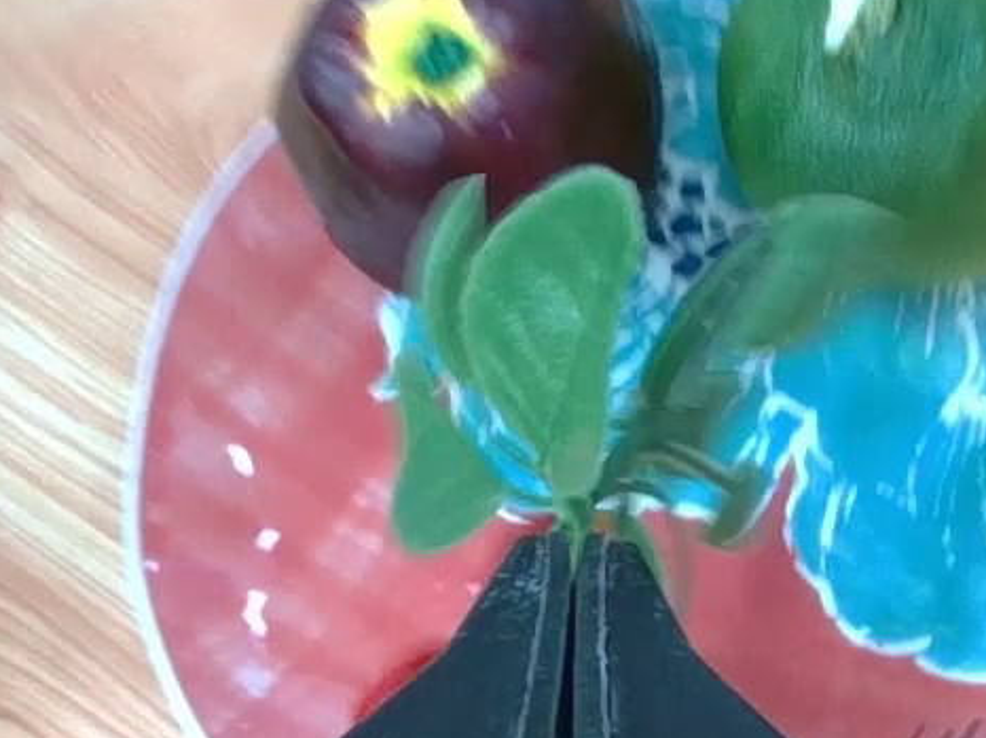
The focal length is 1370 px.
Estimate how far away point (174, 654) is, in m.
0.27
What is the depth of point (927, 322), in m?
0.28
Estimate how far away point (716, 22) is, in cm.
29.7
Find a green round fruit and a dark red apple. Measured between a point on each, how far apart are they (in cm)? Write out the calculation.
Green round fruit: pixel (900, 91), depth ~ 23.1 cm
Dark red apple: pixel (468, 70), depth ~ 22.4 cm
Gap in the image plane ~ 7.3 cm
Depth gap = 23.1 - 22.4 = 0.7 cm
Straight-line distance = sqrt(gap in the image plane**2 + depth gap**2) = sqrt(7.3**2 + 0.7**2) = 7.3 cm
